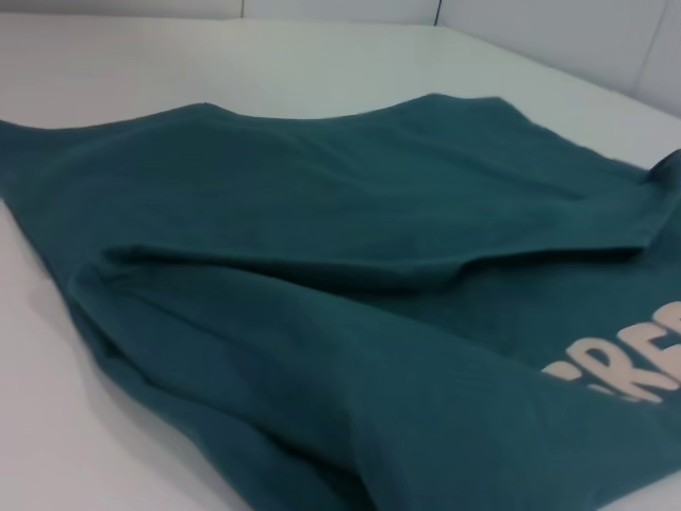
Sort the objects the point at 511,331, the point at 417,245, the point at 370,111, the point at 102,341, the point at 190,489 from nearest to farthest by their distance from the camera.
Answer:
1. the point at 190,489
2. the point at 102,341
3. the point at 511,331
4. the point at 417,245
5. the point at 370,111

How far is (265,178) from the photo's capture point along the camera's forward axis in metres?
0.447

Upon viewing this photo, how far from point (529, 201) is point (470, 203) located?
1.99 inches

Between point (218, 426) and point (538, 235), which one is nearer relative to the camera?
point (218, 426)

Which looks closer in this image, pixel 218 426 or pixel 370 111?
pixel 218 426

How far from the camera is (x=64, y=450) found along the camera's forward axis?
22.8 cm

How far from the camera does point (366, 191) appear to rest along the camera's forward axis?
1.488 feet

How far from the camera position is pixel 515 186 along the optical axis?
50.0 centimetres

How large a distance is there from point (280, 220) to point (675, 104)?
2.135ft

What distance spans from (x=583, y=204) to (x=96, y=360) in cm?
36.3

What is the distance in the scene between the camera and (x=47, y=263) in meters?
0.326

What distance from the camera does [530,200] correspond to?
481 mm

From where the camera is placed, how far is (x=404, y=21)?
3.491ft

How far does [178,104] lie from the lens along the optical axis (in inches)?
21.83

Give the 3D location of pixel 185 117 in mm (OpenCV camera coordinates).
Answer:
(-117, -113, 517)

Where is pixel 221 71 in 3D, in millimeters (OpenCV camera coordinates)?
(-114, -192, 663)

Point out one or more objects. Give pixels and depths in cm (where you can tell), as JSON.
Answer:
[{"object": "shirt", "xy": [319, 320]}, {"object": "lettering", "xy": [629, 367], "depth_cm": 31.5}]

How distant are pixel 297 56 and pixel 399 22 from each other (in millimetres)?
362
